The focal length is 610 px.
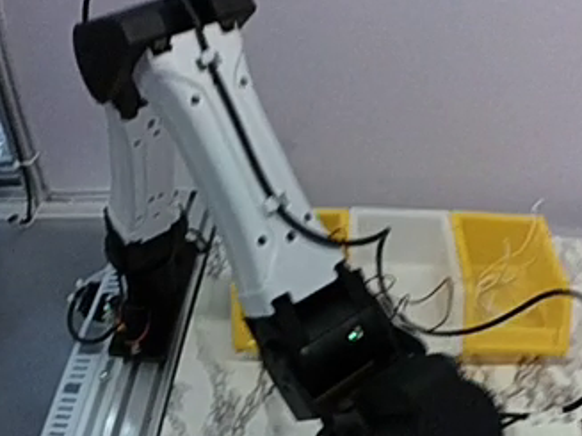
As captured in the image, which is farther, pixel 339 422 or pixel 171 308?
pixel 171 308

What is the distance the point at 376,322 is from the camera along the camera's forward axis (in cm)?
38.4

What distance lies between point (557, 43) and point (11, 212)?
0.81 meters

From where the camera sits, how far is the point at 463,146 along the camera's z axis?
821 millimetres

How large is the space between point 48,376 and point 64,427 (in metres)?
0.08

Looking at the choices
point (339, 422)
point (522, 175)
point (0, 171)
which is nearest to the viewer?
point (339, 422)

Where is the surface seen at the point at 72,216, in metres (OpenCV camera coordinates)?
(-0.323, -0.008, 0.871)

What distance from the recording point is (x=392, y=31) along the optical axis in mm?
736

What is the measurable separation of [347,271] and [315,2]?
452 millimetres

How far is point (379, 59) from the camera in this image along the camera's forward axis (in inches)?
29.94

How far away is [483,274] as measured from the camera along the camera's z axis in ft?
2.39

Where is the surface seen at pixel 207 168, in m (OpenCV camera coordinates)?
(-0.051, -0.030, 0.371)

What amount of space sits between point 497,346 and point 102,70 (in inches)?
18.28

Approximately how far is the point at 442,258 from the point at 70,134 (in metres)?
0.56

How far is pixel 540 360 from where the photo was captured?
2.069 ft

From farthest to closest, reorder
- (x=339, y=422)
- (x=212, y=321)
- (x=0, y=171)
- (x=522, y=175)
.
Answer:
(x=0, y=171) → (x=522, y=175) → (x=212, y=321) → (x=339, y=422)

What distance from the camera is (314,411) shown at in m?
0.37

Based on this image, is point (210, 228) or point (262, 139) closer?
point (262, 139)

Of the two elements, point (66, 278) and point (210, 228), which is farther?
point (210, 228)

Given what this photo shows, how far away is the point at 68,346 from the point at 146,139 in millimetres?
306

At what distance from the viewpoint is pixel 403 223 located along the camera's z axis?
723mm

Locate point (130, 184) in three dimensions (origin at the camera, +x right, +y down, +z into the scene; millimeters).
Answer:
(-143, -32, 540)

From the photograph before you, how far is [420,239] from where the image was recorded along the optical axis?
733 mm
